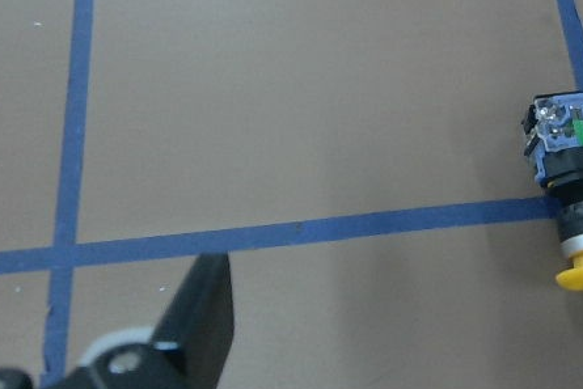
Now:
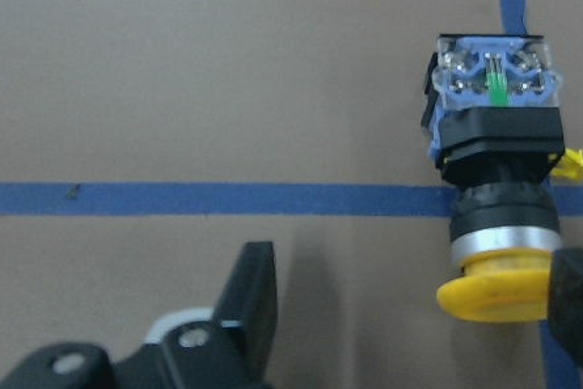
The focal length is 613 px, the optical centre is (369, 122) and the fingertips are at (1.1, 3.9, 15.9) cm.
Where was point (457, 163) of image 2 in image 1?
[559, 186]
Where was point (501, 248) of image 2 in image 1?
out of view
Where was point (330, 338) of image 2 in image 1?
[483, 311]
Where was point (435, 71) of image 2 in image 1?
[536, 123]
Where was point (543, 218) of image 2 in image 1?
out of view
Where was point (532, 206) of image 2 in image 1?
out of view
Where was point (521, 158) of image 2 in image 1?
out of view
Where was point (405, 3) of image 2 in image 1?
[498, 58]
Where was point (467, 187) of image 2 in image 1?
[569, 203]
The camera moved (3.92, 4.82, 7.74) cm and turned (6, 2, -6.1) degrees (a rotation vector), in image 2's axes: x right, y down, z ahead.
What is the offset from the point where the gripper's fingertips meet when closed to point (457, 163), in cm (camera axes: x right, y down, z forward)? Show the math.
Match in image 1: (559, 186)
Lens distortion: small
Corrected for the turn = (559, 186) rotated by (-6, -2, 6.1) degrees = (528, 270)
Shift in y = 270 − 163 = 107 px
Pixels from centre = 270 − 122 = 148 px
Depth = (focal length × move down − pixels from centre × move ahead) ÷ shift = (613 × 4.82 − 148 × 7.74) ÷ 107 = (2954.66 − 1145.52) ÷ 107 = 1809.14 ÷ 107 = 16.9 cm
Right of the camera = (x − centre x) × depth ÷ focal length = (457 − 369) × 16.9 ÷ 613 = 2.4 cm
Down from the camera = (y − centre y) × depth ÷ focal length = (163 − 122) × 16.9 ÷ 613 = 1.1 cm
From the fingertips = (right, down, depth) − fingertips = (2.4, 1.1, 16.9) − (1.1, 3.9, 15.9) = (1.3, -2.8, 1.0) cm
Between the fingers? no
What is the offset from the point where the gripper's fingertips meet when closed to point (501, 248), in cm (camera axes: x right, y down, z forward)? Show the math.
Match in image 1: out of view, so can't triangulate
Depth by eye ≈ 15.1 cm
Right of the camera = (x − centre x) × depth ÷ focal length = (501 − 369) × 15.1 ÷ 613 = 3.3 cm
Down from the camera = (y − centre y) × depth ÷ focal length = (248 − 122) × 15.1 ÷ 613 = 3.1 cm
From the fingertips = (right, down, depth) − fingertips = (3.3, 3.1, 15.1) − (1.1, 3.9, 15.9) = (2.2, -0.8, -0.8) cm
Between the fingers? maybe
